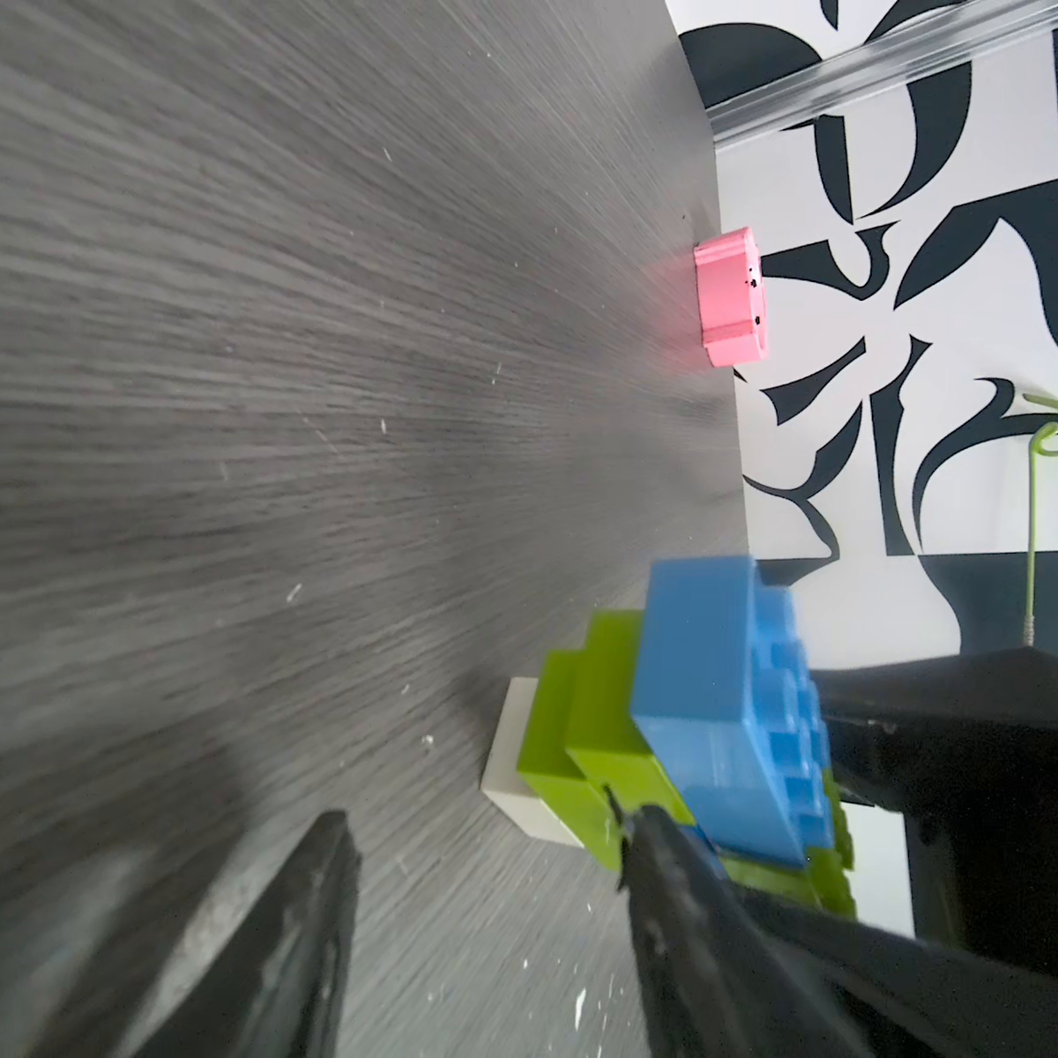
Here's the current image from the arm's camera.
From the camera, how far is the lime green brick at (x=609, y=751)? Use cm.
~11.2 centimetres

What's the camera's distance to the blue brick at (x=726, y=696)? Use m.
~0.093 metres

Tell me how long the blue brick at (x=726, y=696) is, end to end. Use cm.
~6.0 centimetres

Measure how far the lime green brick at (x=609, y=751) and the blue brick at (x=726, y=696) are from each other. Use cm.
~2.8 centimetres

